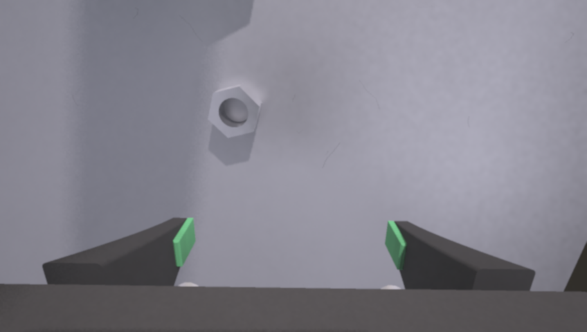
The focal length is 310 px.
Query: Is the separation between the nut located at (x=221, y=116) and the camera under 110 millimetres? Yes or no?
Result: no
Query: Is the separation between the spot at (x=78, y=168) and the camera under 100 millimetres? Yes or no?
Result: no
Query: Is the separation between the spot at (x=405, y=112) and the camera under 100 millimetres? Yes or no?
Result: no
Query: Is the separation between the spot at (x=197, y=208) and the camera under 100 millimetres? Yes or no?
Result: no
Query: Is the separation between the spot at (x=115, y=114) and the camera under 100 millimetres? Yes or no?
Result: no
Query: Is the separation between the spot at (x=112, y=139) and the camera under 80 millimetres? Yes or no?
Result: no
